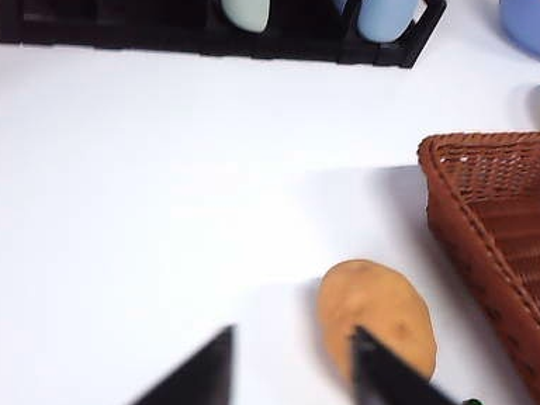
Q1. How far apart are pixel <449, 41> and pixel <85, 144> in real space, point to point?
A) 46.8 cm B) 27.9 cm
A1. A

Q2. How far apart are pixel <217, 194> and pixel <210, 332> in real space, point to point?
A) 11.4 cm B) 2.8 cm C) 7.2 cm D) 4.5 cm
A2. A

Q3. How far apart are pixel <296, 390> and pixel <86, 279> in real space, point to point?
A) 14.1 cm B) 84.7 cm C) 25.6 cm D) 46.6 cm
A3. A

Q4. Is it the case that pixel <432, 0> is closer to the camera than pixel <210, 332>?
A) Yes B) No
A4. B

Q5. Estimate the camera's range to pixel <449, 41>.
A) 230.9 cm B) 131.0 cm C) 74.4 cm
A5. C

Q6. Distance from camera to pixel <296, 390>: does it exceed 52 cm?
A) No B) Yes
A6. A

